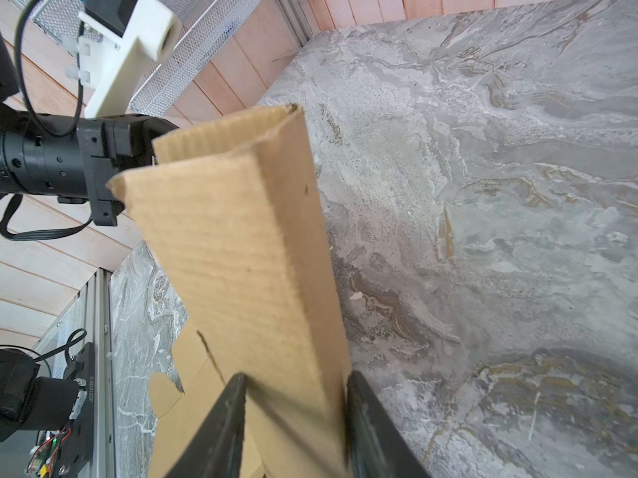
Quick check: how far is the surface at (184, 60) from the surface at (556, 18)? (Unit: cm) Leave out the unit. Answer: 51.5
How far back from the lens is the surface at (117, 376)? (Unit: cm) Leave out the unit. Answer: 38.2
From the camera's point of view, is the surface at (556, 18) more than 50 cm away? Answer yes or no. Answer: no
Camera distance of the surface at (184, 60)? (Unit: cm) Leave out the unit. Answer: 44.9
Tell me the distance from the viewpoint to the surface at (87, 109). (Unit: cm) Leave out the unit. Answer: 16.4
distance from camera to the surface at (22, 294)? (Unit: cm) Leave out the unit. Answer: 54.2
